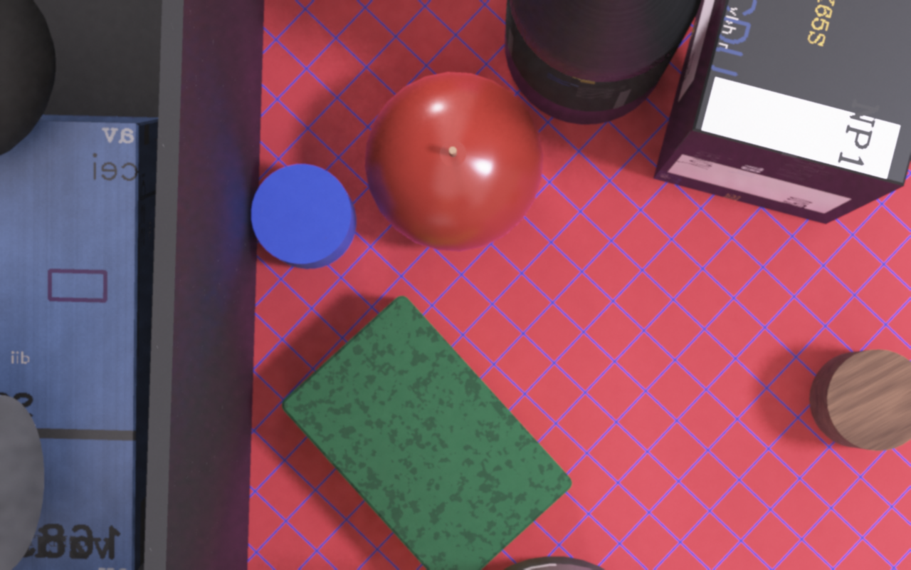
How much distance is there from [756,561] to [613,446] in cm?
6.6

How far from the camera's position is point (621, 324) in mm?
835

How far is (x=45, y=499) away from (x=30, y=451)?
4.8 cm

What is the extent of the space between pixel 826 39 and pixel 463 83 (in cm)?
15.4

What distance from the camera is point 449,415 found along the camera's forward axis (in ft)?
2.631

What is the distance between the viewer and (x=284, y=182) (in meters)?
0.802

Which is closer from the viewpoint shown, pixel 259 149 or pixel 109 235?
pixel 109 235

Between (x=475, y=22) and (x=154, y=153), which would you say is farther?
(x=475, y=22)

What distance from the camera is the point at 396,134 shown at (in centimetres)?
78.7

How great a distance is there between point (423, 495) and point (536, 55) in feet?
0.554

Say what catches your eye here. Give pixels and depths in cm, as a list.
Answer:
- sponge (426, 442): 80.1 cm

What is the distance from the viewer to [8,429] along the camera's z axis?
0.709 meters

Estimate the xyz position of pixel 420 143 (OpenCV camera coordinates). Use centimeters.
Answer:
(-1.2, -4.8, 78.2)

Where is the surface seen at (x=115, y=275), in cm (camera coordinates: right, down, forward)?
(-11.2, -0.3, 75.7)

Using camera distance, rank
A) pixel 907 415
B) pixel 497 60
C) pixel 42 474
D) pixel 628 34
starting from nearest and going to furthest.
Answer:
pixel 628 34 → pixel 42 474 → pixel 907 415 → pixel 497 60

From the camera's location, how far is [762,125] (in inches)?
26.81

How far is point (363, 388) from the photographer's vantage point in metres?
0.803

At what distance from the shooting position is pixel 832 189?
733 mm
